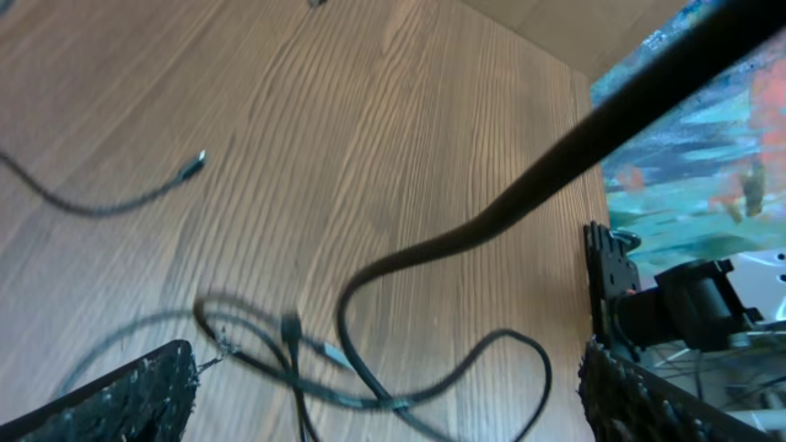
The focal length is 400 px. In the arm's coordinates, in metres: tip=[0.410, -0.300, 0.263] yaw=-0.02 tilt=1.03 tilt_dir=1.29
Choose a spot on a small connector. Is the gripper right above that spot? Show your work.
Small connector: at (194, 165)
Spot straight below the gripper: (251, 418)
Error right in the image ≈ -0.092 m
Error up in the image ≈ 0.216 m
Image right, in the arm's axes = (cos(yaw), sin(yaw)) = (cos(-0.02), sin(-0.02)) = (1.000, -0.020)
Image up, in the arm's axes = (-sin(yaw), cos(yaw)) = (0.020, 1.000)
Move = error right · image right + error up · image up = -0.092 · (1.000, -0.020) + 0.216 · (0.020, 1.000) = (-0.088, 0.218) m
Goal = tip + move = (0.410, -0.300) + (-0.088, 0.218) = (0.322, -0.082) m
Distance to move = √((-0.088)² + 0.218²) = 0.235 m
Lined up (within 0.02 m)? 0.235 ≥ 0.02, so no
